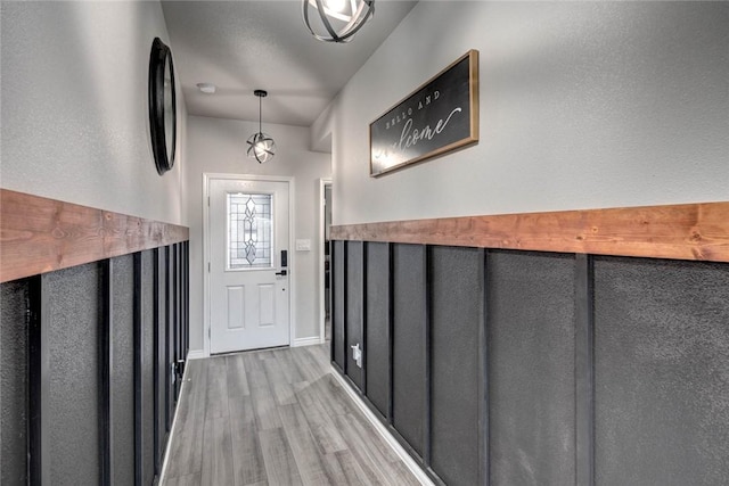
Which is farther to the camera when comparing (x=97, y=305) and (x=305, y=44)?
(x=305, y=44)

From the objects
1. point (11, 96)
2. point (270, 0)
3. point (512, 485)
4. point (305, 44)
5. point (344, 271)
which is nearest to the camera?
point (11, 96)

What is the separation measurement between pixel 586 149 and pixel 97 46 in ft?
4.98

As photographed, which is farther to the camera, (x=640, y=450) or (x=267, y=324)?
(x=267, y=324)

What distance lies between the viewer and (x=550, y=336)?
4.11 feet

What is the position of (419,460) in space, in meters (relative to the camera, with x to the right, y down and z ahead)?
(0.31, 1.24, 2.08)

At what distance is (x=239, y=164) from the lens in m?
4.30

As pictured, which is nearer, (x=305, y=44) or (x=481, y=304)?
(x=481, y=304)

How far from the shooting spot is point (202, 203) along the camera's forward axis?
13.7 ft

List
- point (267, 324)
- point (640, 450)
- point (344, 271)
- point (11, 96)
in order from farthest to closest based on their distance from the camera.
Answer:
point (267, 324) > point (344, 271) > point (640, 450) > point (11, 96)

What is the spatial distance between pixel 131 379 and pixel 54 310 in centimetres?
72

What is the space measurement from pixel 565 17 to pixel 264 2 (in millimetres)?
1707

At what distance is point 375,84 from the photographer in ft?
8.92

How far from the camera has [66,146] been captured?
865 millimetres

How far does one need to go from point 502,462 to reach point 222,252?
12.0 feet

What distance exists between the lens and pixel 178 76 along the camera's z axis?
3129mm

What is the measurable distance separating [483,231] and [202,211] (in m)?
3.57

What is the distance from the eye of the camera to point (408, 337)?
7.27 feet

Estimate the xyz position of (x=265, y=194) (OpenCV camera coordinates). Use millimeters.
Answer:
(-1198, -596, 4438)

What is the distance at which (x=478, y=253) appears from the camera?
1.56 metres

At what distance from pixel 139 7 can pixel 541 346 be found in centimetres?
219

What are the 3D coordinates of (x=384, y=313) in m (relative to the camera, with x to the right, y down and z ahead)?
(0.14, 0.49, 2.52)

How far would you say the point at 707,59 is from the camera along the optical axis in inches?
34.0
